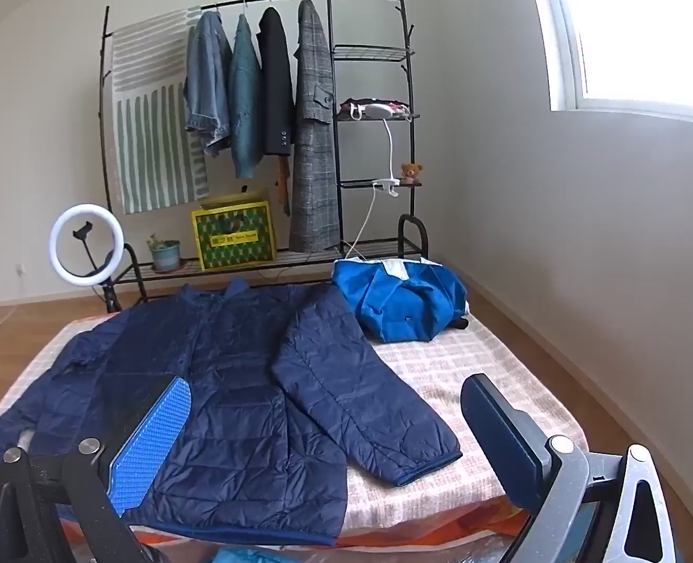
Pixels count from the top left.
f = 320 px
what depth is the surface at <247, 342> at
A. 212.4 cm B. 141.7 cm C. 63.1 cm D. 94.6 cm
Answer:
C. 63.1 cm
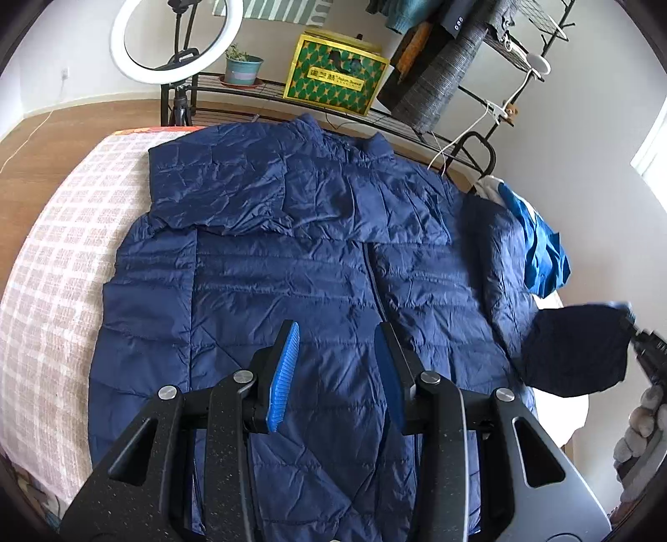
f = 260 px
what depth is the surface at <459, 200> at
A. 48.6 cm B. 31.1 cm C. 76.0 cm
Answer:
A. 48.6 cm
